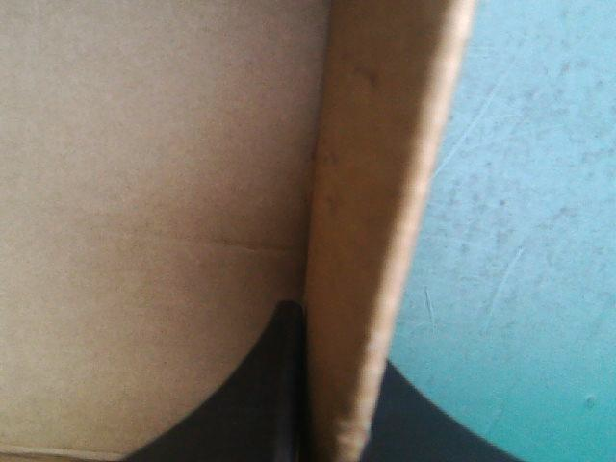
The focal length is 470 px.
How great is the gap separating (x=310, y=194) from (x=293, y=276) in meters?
0.029

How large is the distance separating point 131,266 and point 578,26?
16.6cm

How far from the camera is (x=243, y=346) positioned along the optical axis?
168 mm

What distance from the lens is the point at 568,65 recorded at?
15.7cm

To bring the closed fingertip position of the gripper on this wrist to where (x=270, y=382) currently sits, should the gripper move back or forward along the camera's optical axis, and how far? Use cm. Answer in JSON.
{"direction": "back", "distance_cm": 4.1}

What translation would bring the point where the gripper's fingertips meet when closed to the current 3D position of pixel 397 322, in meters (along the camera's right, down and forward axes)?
(0.031, 0.009, 0.048)

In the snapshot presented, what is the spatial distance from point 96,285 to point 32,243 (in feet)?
0.080

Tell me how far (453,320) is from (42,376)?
0.478 feet

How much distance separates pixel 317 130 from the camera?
0.155 m

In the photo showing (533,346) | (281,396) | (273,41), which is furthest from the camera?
(533,346)

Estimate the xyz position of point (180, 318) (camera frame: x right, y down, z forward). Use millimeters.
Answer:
(-44, 38, 166)

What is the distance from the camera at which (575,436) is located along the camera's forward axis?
0.183 metres

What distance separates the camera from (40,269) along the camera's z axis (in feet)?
0.526

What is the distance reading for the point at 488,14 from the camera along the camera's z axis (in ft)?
0.500

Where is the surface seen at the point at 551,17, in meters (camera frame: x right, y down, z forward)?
(0.078, -0.061, 0.154)

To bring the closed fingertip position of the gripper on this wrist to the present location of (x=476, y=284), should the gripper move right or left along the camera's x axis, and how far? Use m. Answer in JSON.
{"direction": "right", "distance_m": 0.059}

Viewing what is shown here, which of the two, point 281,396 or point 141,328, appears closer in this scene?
point 281,396

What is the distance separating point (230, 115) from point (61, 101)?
0.173 ft

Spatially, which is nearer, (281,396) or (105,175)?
(281,396)

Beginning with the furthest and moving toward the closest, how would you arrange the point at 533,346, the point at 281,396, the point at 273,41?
the point at 533,346 > the point at 273,41 > the point at 281,396

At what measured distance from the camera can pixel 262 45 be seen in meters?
0.150

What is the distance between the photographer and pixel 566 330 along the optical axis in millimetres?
174

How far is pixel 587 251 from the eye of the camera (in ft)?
0.554

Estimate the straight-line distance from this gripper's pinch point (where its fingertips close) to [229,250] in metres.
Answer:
0.052

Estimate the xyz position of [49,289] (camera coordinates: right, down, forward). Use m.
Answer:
(-0.087, 0.027, 0.162)

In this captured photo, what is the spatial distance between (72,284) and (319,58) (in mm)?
111
